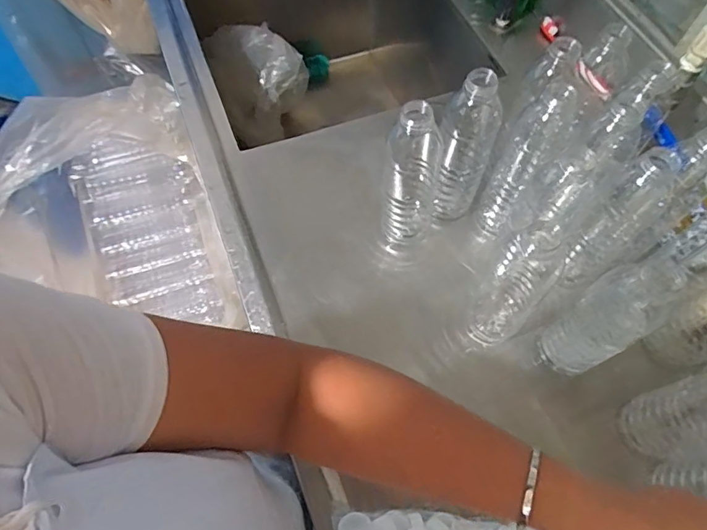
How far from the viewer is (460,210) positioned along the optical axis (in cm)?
62.0

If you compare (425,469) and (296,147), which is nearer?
(425,469)

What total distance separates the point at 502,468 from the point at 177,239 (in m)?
0.87

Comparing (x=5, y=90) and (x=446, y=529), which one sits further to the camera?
(x=5, y=90)

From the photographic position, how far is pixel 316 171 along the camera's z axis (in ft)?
2.12

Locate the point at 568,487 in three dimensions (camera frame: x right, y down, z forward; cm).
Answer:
(12.9, 13.4, 28.8)

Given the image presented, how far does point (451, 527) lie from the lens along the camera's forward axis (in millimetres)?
440

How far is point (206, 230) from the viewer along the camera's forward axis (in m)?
1.01

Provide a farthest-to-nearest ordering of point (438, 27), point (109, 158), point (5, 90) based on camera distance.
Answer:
point (5, 90), point (438, 27), point (109, 158)

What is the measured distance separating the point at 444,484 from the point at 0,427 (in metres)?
0.25

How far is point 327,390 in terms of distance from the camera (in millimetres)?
310

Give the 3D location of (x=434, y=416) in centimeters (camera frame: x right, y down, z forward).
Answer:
(5.3, 9.9, 31.2)

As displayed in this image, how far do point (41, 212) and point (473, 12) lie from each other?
903mm

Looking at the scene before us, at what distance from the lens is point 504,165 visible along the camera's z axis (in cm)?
56.5

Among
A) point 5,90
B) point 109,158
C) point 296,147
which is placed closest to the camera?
point 296,147

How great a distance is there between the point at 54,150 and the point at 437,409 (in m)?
0.76

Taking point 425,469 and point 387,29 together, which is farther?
point 387,29

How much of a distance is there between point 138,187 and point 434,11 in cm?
81.7

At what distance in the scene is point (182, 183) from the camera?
96.9cm

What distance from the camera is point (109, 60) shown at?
1298mm

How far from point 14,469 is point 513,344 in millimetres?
485

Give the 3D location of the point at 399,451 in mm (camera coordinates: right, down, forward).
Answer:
(30, 123, 315)

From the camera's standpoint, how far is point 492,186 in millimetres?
589
